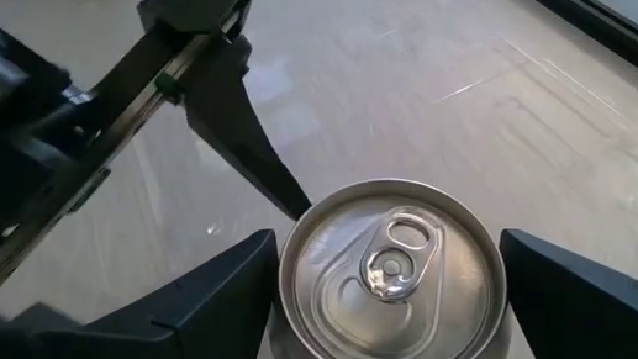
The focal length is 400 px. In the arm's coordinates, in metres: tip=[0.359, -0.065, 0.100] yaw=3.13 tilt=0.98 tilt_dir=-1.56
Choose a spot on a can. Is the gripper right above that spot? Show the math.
Can: pixel (390, 315)
Spot straight below the gripper: (394, 248)
Error right in the picture ≈ -0.002 m
Error up in the picture ≈ -0.020 m
Picture right, in the arm's axes = (cos(yaw), sin(yaw)) = (cos(3.13), sin(3.13)) = (-1.000, 0.012)
Picture up, in the arm's axes = (-sin(yaw), cos(yaw)) = (-0.012, -1.000)
Move = error right × picture right + error up × picture up = -0.002 × (-1.000, 0.012) + (-0.020) × (-0.012, -1.000) = (0.002, 0.020) m
Target = tip + move = (0.359, -0.065) + (0.002, 0.020) = (0.361, -0.045) m
Length of the move = √(0.002² + 0.020²) = 0.02010 m
Lined up (within 0.02 m)? 0.02010 ≥ 0.02, so no
